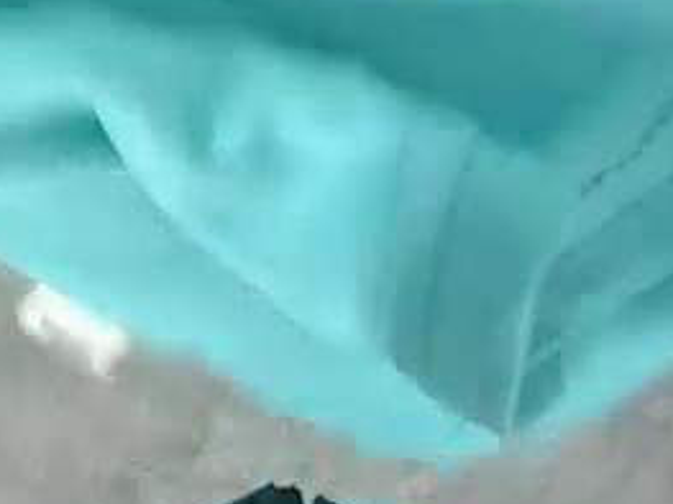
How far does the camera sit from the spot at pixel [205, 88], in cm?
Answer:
14.9 cm
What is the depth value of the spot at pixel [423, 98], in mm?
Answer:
149 mm
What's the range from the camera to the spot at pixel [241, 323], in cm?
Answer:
17.2 cm
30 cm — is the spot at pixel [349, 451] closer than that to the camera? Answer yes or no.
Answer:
Yes
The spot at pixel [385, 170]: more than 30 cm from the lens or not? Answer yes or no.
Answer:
No
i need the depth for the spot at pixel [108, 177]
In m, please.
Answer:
0.162 m
